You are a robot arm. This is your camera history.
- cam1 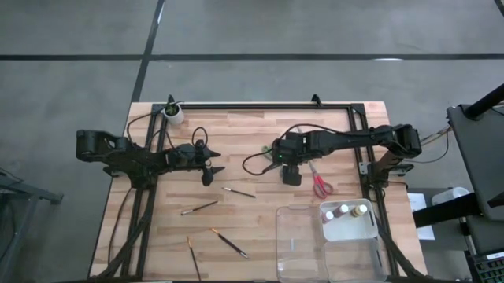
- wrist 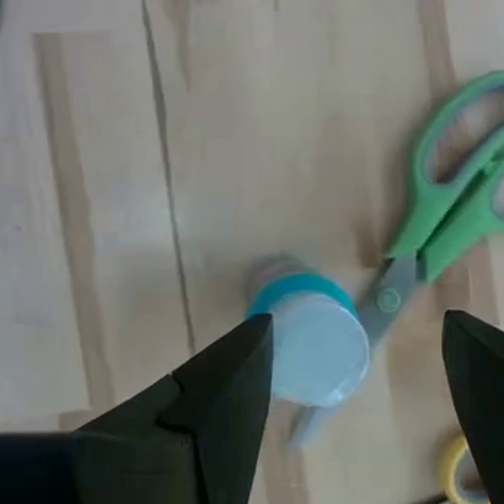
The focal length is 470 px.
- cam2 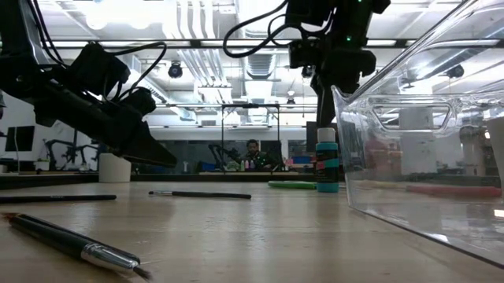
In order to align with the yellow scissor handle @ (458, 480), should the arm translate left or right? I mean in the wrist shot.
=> right
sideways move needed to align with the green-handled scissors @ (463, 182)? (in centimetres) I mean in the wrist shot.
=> right 5.2
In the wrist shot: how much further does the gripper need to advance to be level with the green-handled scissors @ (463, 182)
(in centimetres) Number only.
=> 11.3
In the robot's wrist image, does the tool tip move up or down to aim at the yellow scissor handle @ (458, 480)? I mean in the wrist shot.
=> down
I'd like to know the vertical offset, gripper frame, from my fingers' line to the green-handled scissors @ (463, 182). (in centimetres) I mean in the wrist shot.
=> up 1.5
